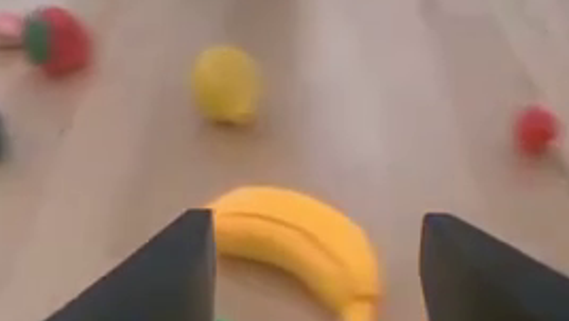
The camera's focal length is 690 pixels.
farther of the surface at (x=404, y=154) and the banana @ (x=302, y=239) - the surface at (x=404, y=154)
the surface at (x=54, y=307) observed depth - 31.4 cm
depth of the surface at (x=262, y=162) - 39.0 cm
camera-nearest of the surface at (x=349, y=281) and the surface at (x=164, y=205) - the surface at (x=349, y=281)
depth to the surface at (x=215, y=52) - 40.6 cm
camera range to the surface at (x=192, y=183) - 37.7 cm
